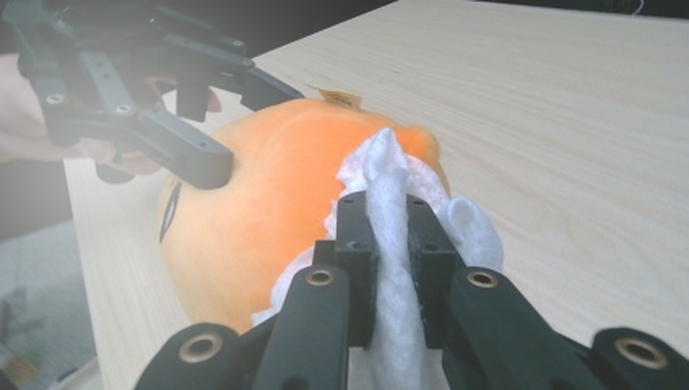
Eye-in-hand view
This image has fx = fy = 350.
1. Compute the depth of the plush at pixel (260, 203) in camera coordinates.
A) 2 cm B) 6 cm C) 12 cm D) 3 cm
C) 12 cm
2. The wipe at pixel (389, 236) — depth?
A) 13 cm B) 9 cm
B) 9 cm
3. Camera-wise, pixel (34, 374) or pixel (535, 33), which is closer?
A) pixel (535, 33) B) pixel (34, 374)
A) pixel (535, 33)
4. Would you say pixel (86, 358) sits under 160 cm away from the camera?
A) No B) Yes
B) Yes
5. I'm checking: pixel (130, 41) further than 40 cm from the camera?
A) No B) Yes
A) No
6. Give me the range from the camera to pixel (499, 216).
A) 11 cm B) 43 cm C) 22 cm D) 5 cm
C) 22 cm
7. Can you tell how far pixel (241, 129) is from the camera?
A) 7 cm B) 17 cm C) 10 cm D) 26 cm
B) 17 cm
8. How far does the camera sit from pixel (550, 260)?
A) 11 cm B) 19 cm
B) 19 cm
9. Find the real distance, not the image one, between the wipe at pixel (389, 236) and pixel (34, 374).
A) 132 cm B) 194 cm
A) 132 cm
